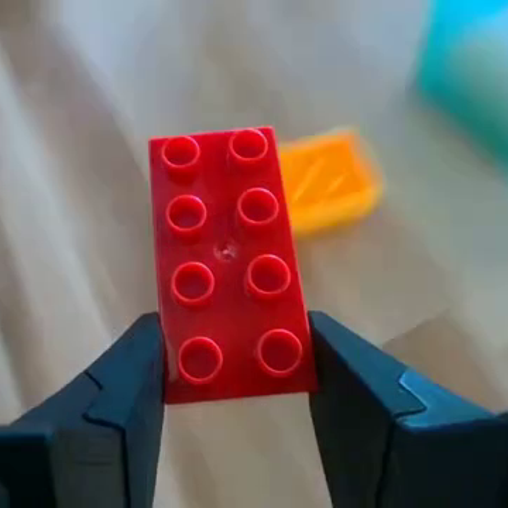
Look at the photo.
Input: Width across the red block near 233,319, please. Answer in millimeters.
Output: Close to 30 millimeters.
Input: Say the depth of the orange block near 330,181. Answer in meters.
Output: It's about 0.184 meters away.
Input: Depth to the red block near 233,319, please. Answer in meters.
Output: 0.096 meters or so.
